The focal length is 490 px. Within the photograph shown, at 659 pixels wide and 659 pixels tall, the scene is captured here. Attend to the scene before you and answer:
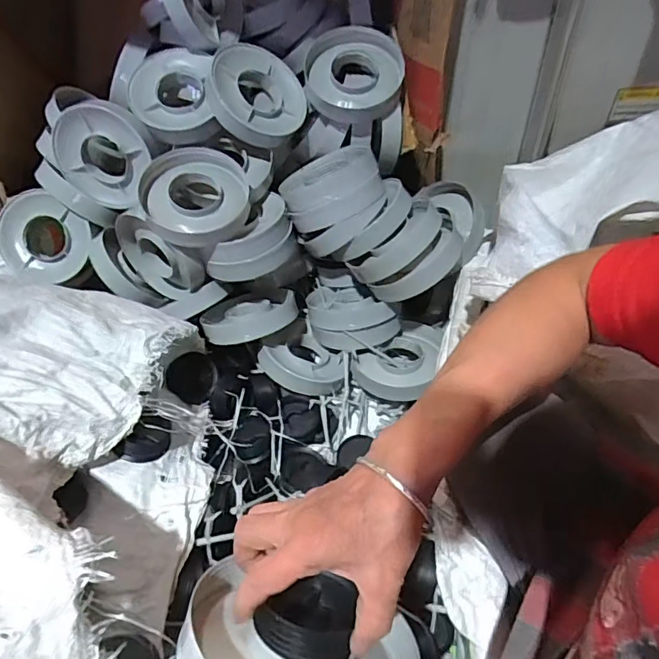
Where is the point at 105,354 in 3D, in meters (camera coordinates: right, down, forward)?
(-0.285, 0.033, 0.622)

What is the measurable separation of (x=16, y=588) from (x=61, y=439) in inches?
7.78

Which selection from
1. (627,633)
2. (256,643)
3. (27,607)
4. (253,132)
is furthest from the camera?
(253,132)

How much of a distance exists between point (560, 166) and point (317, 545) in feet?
2.06

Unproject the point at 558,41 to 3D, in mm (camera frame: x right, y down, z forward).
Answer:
(363, -456, 814)

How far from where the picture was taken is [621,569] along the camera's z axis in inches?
10.04

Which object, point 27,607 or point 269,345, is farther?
point 269,345

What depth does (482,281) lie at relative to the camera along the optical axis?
0.60 m

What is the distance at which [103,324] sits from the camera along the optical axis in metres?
0.64

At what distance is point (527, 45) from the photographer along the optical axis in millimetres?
819

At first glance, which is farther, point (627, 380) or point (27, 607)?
point (627, 380)

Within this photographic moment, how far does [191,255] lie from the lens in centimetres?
75.3

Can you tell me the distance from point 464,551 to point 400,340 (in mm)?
393

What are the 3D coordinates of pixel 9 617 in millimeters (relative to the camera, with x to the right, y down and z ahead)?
(-248, 223, 368)

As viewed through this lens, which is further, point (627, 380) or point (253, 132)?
point (253, 132)

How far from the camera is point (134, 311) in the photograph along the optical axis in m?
0.69

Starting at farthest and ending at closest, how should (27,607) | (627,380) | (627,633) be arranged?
(627,380) → (27,607) → (627,633)

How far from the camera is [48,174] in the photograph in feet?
2.67

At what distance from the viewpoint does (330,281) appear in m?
0.88

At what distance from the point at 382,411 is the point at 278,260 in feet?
0.97

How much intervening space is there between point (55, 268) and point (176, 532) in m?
0.52

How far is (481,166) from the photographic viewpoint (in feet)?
3.00

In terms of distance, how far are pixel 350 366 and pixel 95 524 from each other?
1.366 ft
